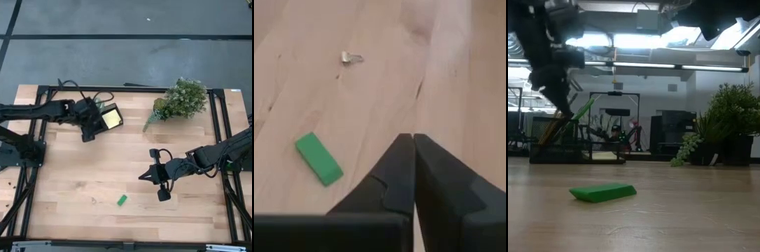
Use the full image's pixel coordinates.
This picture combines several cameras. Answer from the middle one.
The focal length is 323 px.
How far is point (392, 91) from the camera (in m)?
0.341
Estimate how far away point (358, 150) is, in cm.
29.6
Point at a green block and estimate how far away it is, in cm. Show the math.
Pixel: (317, 159)
Opposite edges: (301, 137), (335, 181)
Size in the image = √((335 − 301)² + (181 − 137)²) = 56 px
Physical size ≈ 5.1 cm
Distance from the camera = focal length × physical size ÷ size in the image = 323 × 5.1 ÷ 56 = 29.4 cm
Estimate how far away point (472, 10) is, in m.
0.440
